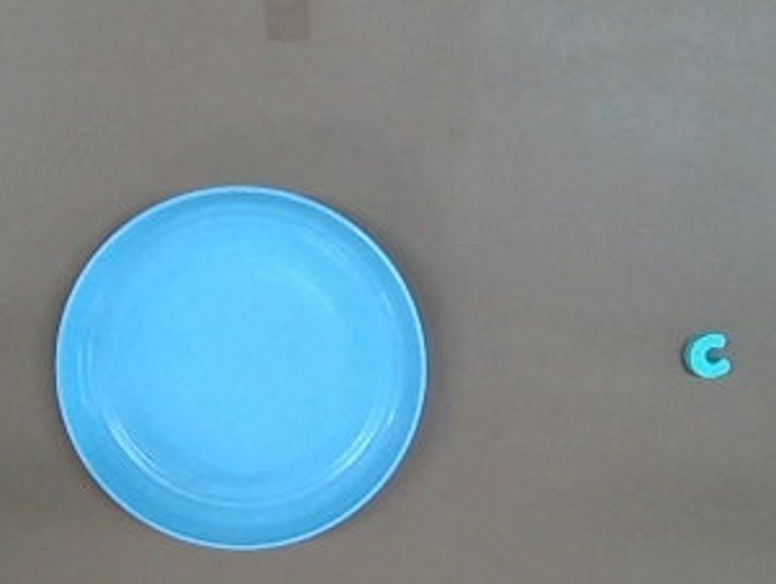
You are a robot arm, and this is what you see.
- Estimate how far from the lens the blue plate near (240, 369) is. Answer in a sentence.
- The blue plate near (240, 369) lies at roughly 55.4 centimeters from the camera.
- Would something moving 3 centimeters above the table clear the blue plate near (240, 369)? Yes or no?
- Yes.
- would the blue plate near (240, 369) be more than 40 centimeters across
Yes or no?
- No.
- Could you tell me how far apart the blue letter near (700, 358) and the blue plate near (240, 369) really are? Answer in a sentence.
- The straight-line distance between the blue letter near (700, 358) and the blue plate near (240, 369) is 25.5 centimeters.
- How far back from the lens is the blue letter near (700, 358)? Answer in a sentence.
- Relative to the camera, the blue letter near (700, 358) sits at a depth of 54.9 centimeters.
